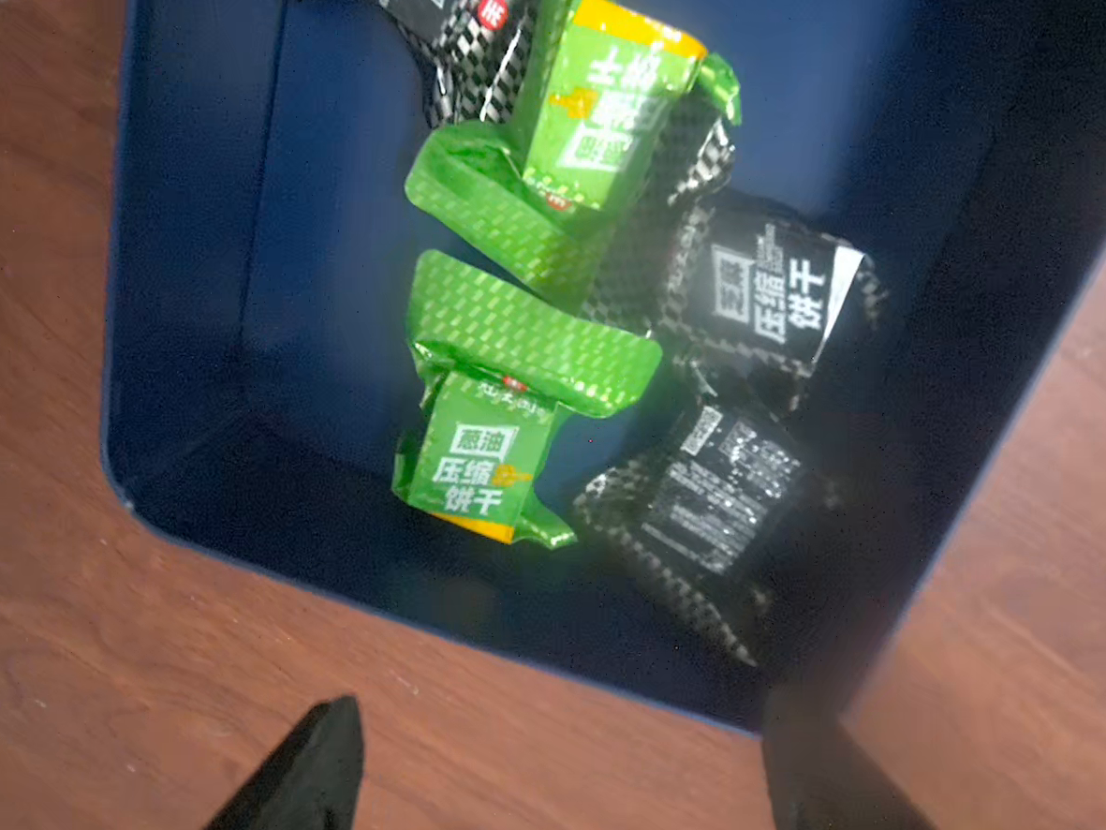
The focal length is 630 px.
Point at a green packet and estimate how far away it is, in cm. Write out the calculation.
Location: (516, 365)
Edge pixels: (452, 522), (542, 303)
Size in the image = sqrt((542 - 452)**2 + (522 - 303)**2) = 237 px
Physical size ~ 6.6 cm
Depth = focal length * physical size / size in the image = 630 * 6.6 / 237 = 17.5 cm
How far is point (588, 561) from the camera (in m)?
0.197
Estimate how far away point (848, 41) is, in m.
0.162
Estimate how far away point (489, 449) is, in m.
0.176
